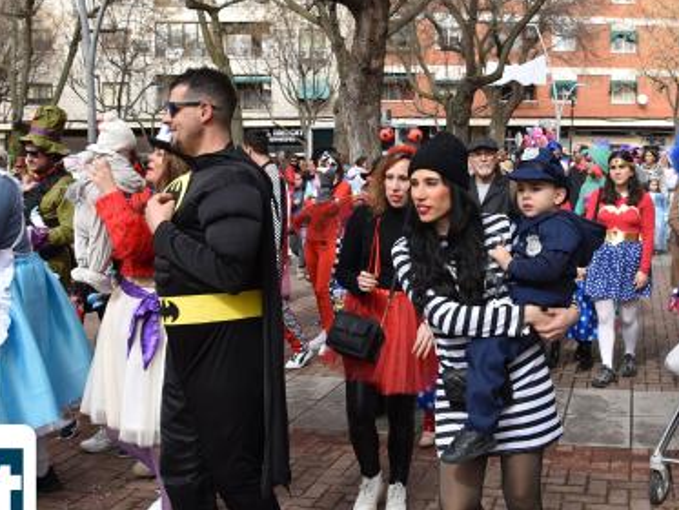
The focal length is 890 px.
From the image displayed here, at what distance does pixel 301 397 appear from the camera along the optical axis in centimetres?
695

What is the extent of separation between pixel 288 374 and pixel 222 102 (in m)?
4.71

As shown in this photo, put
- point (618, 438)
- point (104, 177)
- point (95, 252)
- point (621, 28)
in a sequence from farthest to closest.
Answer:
point (621, 28) → point (618, 438) → point (95, 252) → point (104, 177)

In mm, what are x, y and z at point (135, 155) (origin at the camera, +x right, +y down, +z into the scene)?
(-1076, -527, 4836)

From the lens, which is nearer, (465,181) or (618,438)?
(465,181)

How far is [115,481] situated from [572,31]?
114 feet

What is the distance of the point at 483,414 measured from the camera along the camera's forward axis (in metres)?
3.13

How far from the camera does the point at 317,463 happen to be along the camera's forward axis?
5407 mm

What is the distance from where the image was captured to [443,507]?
11.0 feet

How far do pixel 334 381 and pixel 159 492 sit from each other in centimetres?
274

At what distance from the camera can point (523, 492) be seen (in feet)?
10.5

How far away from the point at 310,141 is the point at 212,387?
4246cm

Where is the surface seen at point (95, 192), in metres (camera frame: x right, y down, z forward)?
(-1.23, -0.32, 4.64)

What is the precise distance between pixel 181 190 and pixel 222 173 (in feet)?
1.17

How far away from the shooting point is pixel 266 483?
331 cm

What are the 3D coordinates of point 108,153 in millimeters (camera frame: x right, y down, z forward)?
(-1126, -496, 4472)

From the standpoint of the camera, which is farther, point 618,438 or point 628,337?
point 628,337

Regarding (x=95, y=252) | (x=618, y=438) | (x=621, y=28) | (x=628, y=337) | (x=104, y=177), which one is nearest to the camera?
(x=104, y=177)

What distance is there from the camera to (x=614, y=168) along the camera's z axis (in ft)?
23.8

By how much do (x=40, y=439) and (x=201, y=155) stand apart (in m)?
2.45

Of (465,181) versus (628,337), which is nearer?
(465,181)

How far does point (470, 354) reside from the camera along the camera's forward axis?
3.20 meters

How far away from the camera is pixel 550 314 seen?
123 inches
